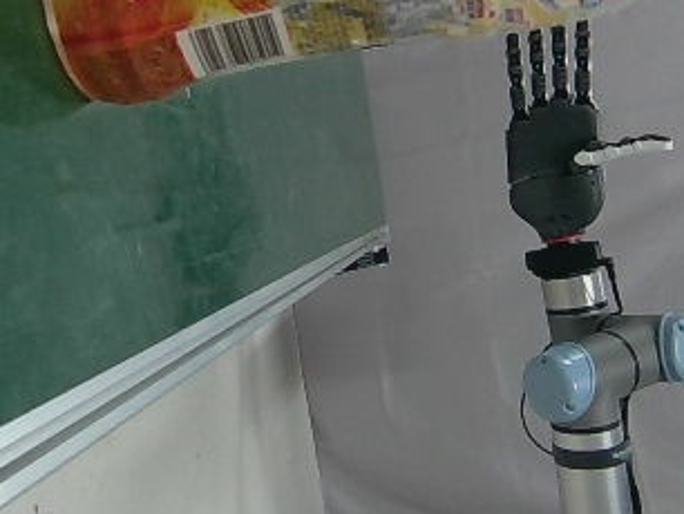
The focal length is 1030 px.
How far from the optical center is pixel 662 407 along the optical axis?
5.107 ft

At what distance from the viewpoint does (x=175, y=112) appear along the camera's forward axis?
470 millimetres

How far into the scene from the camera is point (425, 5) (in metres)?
0.34

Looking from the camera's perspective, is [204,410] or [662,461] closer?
[204,410]

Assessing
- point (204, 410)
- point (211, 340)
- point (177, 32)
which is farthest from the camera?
point (204, 410)

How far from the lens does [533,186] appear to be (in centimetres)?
123.8

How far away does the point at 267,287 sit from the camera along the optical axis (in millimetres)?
622

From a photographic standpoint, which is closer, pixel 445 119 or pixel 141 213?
pixel 141 213

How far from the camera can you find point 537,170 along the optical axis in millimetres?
1238

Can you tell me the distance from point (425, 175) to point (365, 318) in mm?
245

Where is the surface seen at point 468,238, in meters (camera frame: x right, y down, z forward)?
(0.195, -0.030, 1.610)

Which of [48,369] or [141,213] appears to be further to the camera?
[141,213]

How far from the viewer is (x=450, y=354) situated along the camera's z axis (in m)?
1.62

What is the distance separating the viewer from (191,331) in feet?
1.46

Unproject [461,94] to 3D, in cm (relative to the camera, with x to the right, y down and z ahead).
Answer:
(18.5, -25.2, 160.1)

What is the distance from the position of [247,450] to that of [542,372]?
373mm

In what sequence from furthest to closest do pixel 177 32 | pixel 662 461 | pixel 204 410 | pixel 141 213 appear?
pixel 662 461, pixel 204 410, pixel 141 213, pixel 177 32

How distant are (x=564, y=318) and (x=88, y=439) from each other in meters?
0.96

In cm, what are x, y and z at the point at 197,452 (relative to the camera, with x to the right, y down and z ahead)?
(-14.9, 20.0, 106.7)

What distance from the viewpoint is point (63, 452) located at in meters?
0.30

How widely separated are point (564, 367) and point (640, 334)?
0.390 ft

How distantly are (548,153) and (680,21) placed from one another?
45.2 cm

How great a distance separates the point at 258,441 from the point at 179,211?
89.7 centimetres
